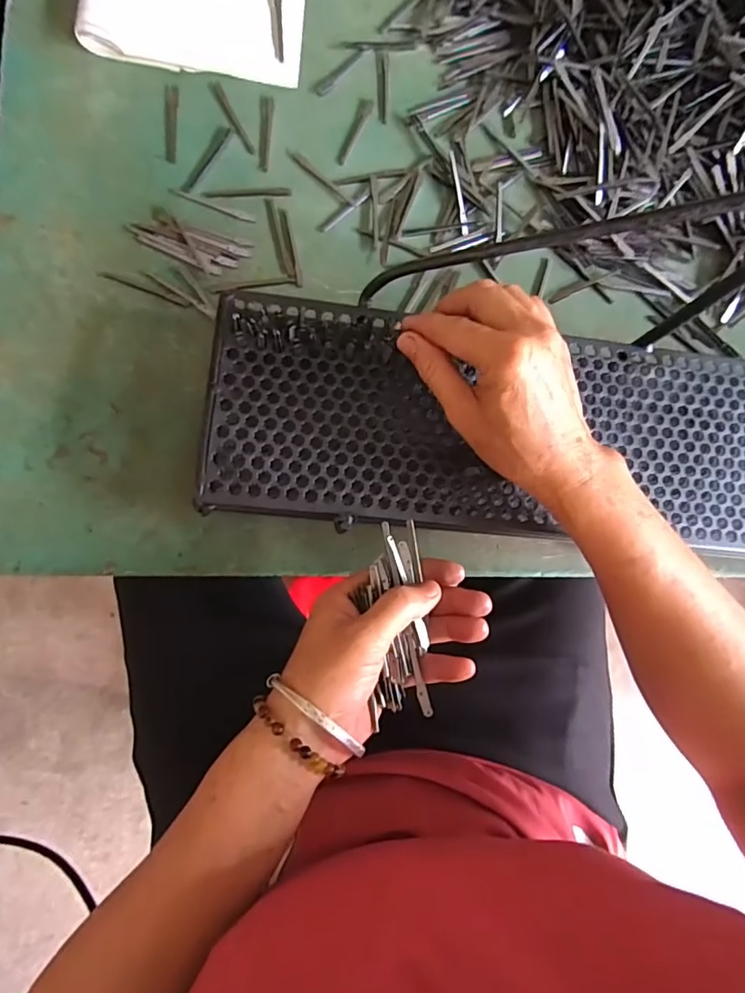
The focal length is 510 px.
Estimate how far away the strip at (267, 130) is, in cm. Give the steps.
Opposite edges: (267, 96), (264, 172)
True size ≈ 6.3 cm
Size in pixels = √((267 - 264)² + (172 - 96)²) = 76 px
Distance from the camera = focal length · true size / size in pixels = 510 · 6.3 / 76 = 42.3 cm
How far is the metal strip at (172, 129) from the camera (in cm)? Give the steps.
Opposite edges: (171, 84), (171, 164)
True size ≈ 6.5 cm
Size in pixels = 164 - 84 = 80 px
Distance from the camera = focal length · true size / size in pixels = 510 · 6.5 / 80 = 41.4 cm
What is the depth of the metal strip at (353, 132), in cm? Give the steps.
Opposite edges: (369, 100), (341, 166)
True size ≈ 6.0 cm
Size in pixels = √((369 - 341)² + (166 - 100)²) = 72 px
Distance from the camera = focal length · true size / size in pixels = 510 · 6.0 / 72 = 42.5 cm
